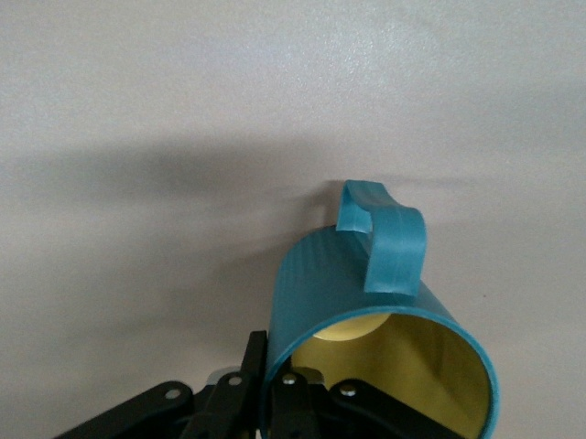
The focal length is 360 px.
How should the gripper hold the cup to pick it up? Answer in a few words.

Grip the rim or handle gently.

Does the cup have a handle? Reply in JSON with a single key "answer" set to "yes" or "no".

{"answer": "yes"}

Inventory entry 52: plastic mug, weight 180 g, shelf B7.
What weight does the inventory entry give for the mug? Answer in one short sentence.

The entry gives a weight of 180 g.

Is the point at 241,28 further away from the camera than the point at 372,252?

yes

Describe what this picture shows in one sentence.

A blue cup with a yellow inside lies on its side on a plain pale surface, with black gripper fingers at its rim.

